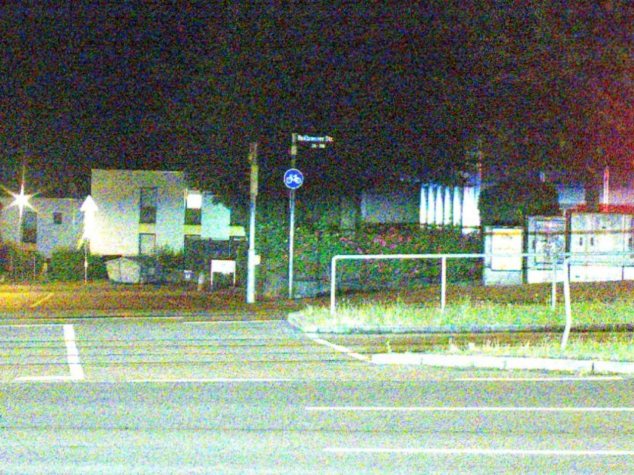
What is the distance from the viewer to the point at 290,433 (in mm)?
18494

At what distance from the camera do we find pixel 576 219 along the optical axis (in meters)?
52.9

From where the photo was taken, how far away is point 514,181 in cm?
6356

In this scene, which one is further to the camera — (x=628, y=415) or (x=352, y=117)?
(x=352, y=117)

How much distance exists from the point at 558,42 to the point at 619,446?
33.7 meters

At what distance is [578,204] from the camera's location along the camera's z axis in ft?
202

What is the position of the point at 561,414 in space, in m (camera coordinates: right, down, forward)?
(1.93, 1.39, 20.12)

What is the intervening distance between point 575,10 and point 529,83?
4.26 meters

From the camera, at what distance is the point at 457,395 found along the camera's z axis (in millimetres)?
21527

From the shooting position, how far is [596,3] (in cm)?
5308

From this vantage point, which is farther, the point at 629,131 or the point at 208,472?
the point at 629,131

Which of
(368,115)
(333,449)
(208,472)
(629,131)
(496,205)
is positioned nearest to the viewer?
(208,472)

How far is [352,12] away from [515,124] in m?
6.78

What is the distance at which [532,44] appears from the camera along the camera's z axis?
5168 cm

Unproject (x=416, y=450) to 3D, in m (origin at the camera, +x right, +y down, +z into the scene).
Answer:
(0.68, 1.44, 17.29)

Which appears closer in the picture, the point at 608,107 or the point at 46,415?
the point at 46,415

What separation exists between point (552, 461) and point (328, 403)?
14.1ft

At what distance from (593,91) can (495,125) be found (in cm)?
1016

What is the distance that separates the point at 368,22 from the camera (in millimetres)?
58909

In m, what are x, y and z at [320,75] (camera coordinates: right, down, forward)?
(0.08, -3.69, 58.31)

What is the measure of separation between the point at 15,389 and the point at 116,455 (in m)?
5.82

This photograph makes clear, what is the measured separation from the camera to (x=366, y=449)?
17.2 meters

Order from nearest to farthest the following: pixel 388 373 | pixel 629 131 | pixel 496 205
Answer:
pixel 388 373 → pixel 629 131 → pixel 496 205
